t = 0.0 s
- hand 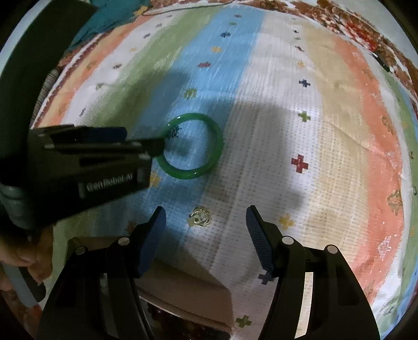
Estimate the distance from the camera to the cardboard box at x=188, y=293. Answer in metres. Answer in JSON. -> {"value_m": 0.094}
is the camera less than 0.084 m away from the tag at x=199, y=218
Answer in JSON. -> {"value": false}
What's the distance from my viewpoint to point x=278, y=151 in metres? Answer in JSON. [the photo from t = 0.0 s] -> {"value_m": 0.147}
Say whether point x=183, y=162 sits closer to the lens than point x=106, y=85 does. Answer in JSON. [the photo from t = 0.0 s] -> {"value": true}
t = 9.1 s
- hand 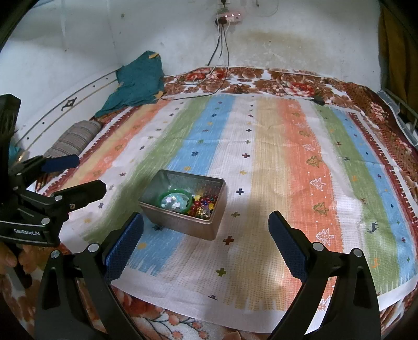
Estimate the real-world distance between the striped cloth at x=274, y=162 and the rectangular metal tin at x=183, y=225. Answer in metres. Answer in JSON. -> {"value_m": 0.264}
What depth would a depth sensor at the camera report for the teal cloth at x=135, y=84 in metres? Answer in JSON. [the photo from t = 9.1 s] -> {"value_m": 0.847}
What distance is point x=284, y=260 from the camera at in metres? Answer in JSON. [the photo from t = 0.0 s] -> {"value_m": 0.065}
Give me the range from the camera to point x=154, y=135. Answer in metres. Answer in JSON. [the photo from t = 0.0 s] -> {"value_m": 0.175}
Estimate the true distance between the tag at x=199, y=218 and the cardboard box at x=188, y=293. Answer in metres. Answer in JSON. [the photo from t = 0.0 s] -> {"value_m": 0.068}
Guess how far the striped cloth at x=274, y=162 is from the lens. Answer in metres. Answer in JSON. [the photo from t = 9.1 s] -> {"value_m": 0.376}
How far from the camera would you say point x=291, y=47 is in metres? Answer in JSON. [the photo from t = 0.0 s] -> {"value_m": 0.194}
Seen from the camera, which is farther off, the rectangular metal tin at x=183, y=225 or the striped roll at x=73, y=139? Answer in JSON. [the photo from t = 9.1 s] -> {"value": "striped roll"}
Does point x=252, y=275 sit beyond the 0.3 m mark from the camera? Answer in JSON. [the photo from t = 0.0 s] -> {"value": false}
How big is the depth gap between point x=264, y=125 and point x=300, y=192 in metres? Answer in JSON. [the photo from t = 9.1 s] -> {"value_m": 0.193}
